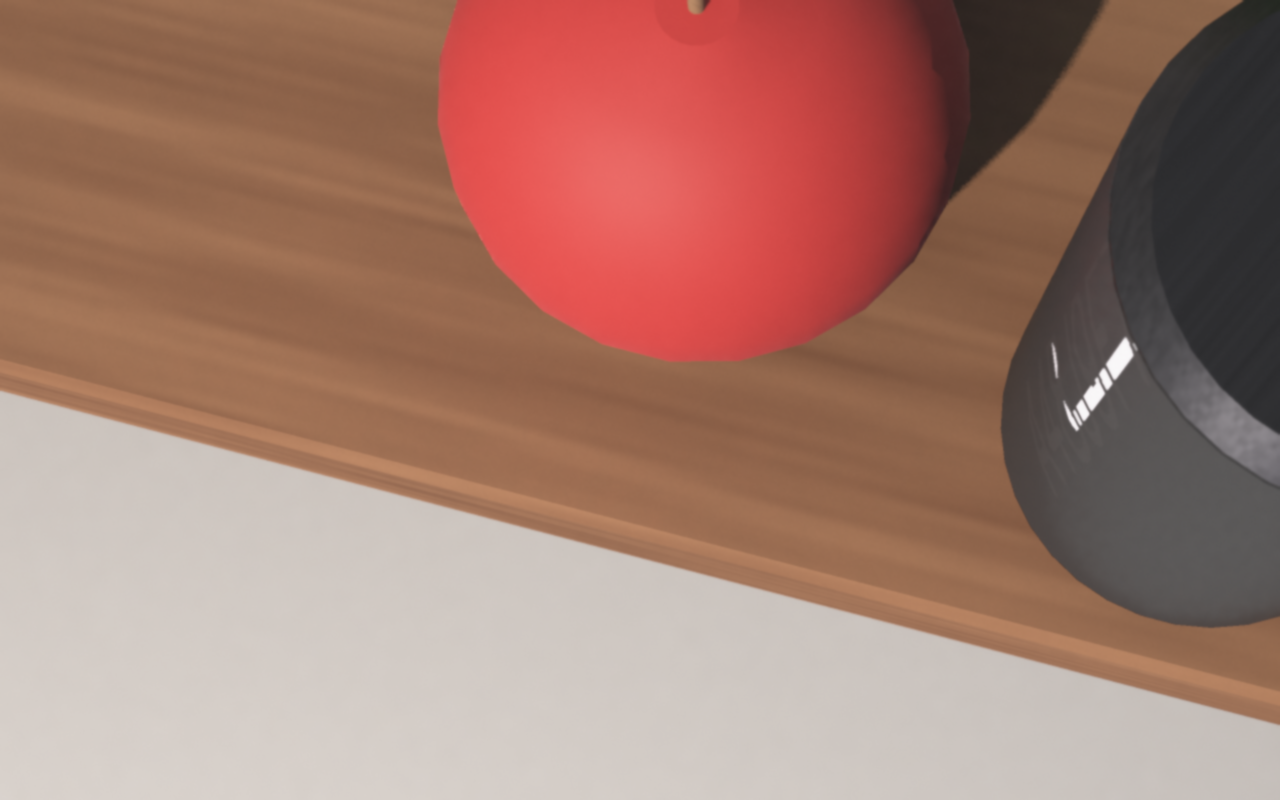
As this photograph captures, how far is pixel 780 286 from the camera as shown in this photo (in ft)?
1.04

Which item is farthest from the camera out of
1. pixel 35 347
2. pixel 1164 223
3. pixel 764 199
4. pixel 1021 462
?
pixel 35 347

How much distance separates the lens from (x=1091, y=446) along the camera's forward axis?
11.46 inches

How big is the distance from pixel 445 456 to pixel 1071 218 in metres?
0.11

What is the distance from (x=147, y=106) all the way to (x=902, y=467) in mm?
147

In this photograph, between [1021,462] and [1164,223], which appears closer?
[1164,223]

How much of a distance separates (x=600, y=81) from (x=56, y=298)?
125 millimetres

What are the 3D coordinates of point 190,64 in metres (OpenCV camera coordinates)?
(-0.080, -0.060, 0.387)

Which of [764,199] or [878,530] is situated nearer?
[764,199]

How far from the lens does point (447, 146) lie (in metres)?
0.33

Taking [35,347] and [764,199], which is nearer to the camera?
[764,199]

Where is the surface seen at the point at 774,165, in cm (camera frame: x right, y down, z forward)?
(1.9, -3.3, 30.4)

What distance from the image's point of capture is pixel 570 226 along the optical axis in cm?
31.3

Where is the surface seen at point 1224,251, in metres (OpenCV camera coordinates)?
(0.066, -0.017, 0.245)

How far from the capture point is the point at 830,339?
1.216 feet

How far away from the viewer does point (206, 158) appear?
0.38 metres

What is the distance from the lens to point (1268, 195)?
0.25m

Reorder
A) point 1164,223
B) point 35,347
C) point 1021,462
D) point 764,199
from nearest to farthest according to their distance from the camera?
1. point 1164,223
2. point 764,199
3. point 1021,462
4. point 35,347

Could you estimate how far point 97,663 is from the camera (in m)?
1.18

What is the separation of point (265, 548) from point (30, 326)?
32.16 inches

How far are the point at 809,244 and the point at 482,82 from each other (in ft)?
0.17

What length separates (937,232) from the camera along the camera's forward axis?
0.37 meters

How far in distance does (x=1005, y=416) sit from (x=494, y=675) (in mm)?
833
